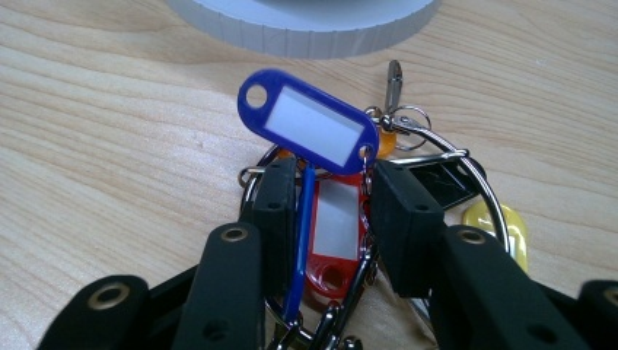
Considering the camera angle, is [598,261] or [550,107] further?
[550,107]

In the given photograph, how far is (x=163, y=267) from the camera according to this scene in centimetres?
10.2

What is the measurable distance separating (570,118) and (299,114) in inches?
5.31

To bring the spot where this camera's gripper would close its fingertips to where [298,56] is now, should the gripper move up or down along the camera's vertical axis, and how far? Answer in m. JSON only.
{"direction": "up", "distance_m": 0.061}

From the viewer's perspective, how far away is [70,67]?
0.13 metres

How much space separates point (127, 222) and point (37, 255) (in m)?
0.03

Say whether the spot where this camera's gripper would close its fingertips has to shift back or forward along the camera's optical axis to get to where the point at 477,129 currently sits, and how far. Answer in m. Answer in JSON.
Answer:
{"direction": "forward", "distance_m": 0.025}

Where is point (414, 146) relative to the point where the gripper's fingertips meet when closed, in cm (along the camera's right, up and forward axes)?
(3.0, 1.7, 0.5)

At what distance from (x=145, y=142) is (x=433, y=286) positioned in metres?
0.11

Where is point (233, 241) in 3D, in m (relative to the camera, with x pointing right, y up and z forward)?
(-0.015, -0.014, 0.065)

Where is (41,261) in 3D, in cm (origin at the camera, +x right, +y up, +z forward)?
(-8.4, -2.7, 9.9)

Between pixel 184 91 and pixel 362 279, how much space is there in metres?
0.10

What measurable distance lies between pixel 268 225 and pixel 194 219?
0.165 ft

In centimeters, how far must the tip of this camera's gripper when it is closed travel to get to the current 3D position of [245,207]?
3.4

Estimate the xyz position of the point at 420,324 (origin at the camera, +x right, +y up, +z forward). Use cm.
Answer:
(3.6, -4.8, 10.0)

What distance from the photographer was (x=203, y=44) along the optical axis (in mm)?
145

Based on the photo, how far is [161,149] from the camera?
0.393ft

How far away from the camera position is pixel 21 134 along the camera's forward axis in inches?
4.64

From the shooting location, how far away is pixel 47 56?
5.31 inches

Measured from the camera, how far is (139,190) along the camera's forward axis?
0.368 feet

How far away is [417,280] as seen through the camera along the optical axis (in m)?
0.07

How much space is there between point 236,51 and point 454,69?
10.3 cm

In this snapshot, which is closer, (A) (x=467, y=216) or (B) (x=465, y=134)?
(A) (x=467, y=216)

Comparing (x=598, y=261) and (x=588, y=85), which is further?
(x=588, y=85)

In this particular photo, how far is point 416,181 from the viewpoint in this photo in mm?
80

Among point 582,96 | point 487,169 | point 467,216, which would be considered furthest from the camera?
point 582,96

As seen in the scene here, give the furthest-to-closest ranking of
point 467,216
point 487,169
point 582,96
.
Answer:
point 582,96 > point 487,169 > point 467,216
